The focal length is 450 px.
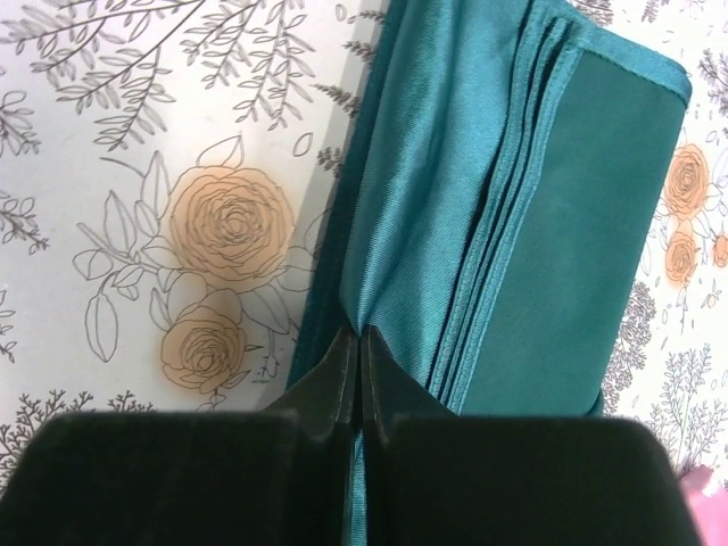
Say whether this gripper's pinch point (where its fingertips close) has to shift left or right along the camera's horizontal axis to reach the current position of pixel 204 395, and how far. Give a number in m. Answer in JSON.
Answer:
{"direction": "left", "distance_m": 0.051}

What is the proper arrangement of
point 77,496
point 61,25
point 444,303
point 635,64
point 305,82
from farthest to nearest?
1. point 635,64
2. point 444,303
3. point 305,82
4. point 61,25
5. point 77,496

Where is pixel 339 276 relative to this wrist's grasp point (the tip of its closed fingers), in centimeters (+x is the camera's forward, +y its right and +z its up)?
(1.0, -0.7, 1.9)

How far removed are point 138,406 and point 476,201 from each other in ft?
0.454

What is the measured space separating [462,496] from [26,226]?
13.7cm

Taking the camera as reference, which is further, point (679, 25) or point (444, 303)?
point (679, 25)

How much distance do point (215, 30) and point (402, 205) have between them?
80 mm

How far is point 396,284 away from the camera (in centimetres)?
16.3

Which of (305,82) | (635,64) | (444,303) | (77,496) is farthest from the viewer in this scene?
(635,64)

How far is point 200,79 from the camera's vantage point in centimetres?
13.4

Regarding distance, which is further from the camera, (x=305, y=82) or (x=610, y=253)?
(x=610, y=253)

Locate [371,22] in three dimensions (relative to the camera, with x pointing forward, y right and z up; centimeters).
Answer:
(15.4, 0.2, 8.9)

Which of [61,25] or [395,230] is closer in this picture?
[61,25]

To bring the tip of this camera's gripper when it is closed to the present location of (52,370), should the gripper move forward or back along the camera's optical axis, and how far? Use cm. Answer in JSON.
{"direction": "back", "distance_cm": 2.2}

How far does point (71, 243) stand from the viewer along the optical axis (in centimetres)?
12.5

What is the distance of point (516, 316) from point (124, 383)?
148 millimetres

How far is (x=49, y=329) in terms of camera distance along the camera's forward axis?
0.126 meters

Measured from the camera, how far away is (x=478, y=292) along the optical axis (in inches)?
7.03

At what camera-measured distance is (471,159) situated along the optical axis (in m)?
0.171

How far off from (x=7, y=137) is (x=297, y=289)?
0.090 m

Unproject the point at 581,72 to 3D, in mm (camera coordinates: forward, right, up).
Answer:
(190, 93, 88)

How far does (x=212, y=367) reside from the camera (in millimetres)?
146

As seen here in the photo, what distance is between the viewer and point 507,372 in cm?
18.9

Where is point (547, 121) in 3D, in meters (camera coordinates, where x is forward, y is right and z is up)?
(0.185, 0.076, 0.065)

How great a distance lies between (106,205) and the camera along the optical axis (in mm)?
128

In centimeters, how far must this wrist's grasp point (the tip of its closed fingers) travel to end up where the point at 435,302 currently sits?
3.6

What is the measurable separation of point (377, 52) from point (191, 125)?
0.068 metres
